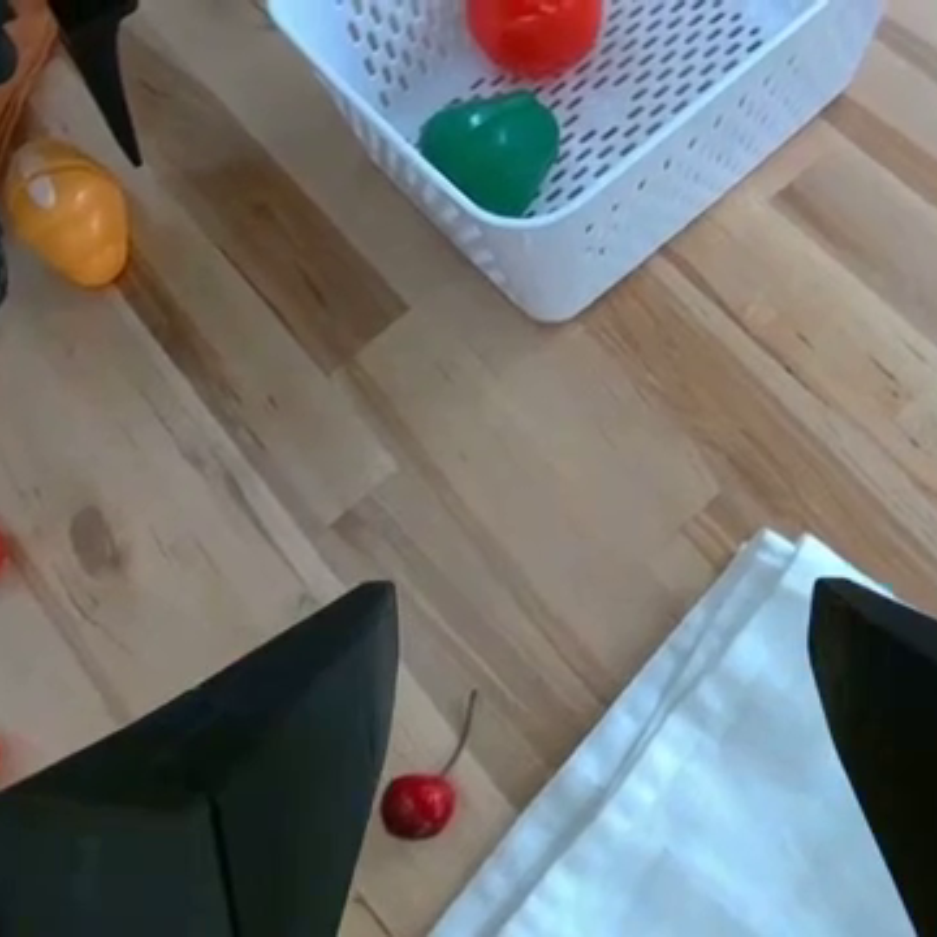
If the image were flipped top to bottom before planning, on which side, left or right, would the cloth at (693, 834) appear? right
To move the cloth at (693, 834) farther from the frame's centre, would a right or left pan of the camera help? left
